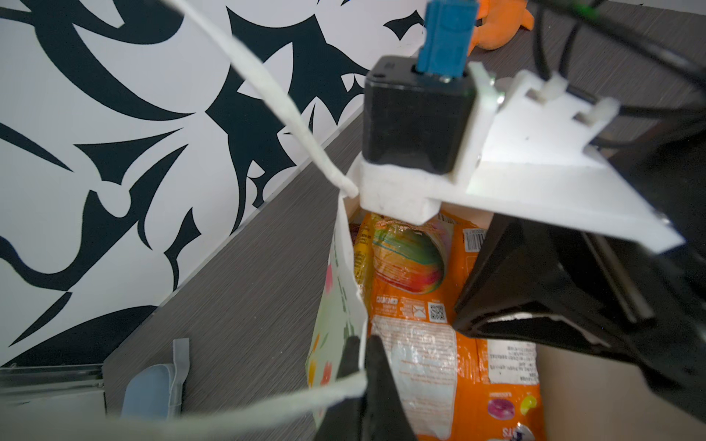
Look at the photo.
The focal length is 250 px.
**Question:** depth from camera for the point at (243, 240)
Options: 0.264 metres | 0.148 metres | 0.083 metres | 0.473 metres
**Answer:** 0.473 metres

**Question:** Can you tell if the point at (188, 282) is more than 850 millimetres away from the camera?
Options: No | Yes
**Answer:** No

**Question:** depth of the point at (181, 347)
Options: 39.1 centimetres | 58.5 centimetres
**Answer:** 39.1 centimetres

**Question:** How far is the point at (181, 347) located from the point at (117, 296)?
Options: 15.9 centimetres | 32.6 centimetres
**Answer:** 15.9 centimetres

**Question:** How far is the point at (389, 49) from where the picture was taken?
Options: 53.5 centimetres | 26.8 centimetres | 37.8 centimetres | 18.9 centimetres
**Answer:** 53.5 centimetres

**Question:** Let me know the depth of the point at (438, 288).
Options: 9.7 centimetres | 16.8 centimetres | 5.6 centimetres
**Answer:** 16.8 centimetres

